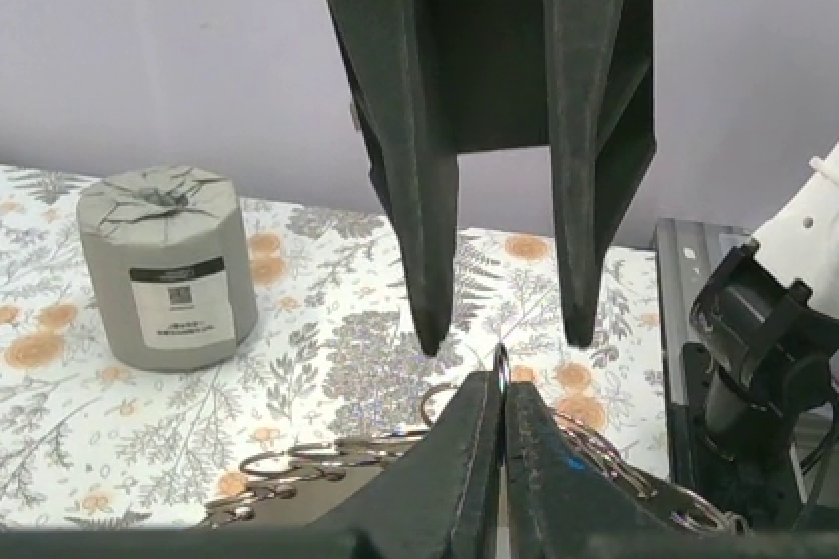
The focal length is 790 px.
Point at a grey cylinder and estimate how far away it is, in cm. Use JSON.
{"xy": [161, 229], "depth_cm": 51.8}
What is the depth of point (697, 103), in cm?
72.5
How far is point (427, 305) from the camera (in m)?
0.150
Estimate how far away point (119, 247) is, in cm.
50.6
